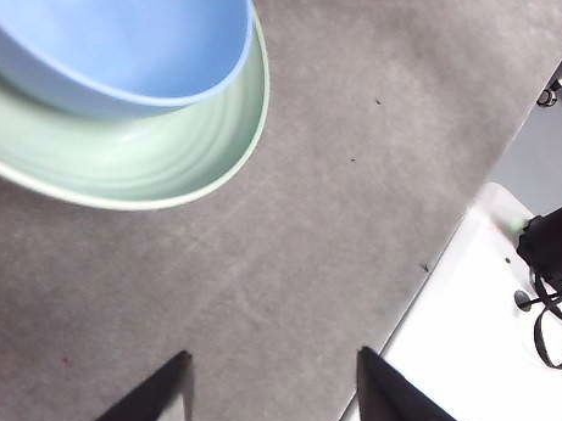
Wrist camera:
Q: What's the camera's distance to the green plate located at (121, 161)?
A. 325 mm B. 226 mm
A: A.
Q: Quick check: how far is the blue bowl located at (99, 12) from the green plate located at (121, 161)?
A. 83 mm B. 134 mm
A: A.
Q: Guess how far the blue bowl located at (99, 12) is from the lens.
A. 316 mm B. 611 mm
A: A.
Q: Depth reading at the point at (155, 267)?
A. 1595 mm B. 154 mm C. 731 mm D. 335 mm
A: D.
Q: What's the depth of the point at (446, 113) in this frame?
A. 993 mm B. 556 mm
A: B.
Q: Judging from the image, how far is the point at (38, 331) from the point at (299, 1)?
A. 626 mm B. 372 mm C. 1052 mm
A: B.
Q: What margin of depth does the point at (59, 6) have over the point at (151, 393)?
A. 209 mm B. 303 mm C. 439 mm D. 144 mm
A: A.
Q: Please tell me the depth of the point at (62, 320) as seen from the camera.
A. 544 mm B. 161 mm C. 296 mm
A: C.
